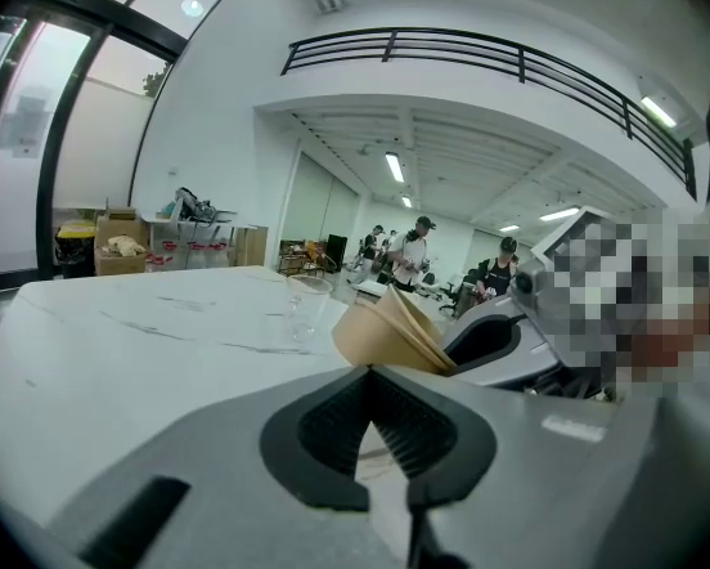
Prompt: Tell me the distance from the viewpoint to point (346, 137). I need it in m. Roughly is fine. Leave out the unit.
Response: 3.0

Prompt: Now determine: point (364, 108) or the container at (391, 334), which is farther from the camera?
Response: point (364, 108)

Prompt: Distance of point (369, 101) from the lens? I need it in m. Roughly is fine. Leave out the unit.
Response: 1.6

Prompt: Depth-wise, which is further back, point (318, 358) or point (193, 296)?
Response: point (193, 296)

